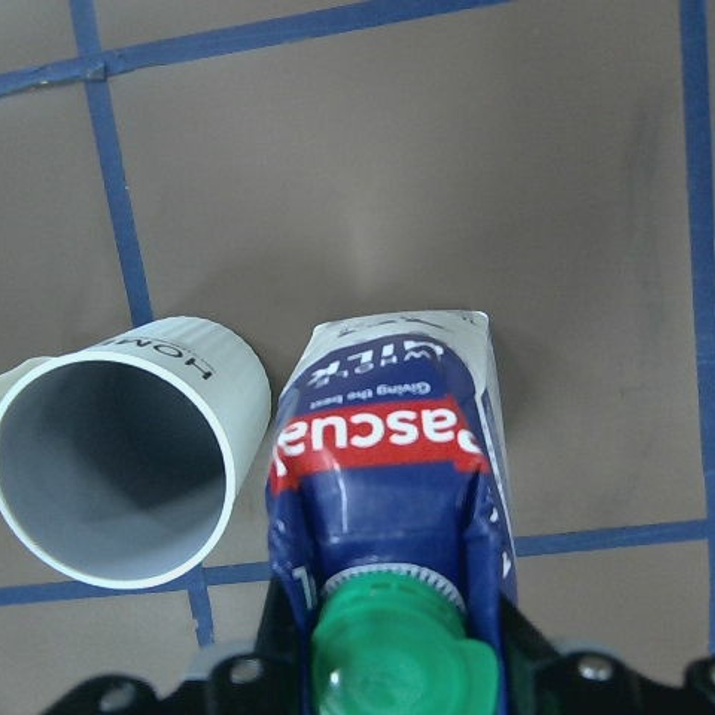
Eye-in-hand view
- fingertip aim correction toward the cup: Left 10.7 cm / up 0.6 cm.
